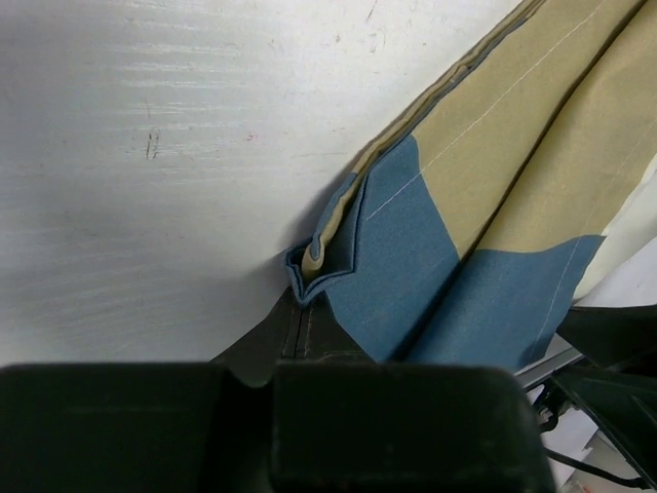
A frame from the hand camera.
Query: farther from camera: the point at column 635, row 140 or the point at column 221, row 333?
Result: point at column 635, row 140
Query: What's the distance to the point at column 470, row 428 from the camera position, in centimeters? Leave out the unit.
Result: 3.0
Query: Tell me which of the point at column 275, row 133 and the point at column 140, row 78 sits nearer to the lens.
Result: point at column 140, row 78
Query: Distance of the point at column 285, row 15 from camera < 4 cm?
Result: No
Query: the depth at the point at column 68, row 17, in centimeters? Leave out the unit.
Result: 7.8
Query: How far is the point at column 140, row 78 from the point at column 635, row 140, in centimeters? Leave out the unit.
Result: 24.0
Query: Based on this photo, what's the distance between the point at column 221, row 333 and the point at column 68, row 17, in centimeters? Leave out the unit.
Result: 9.8
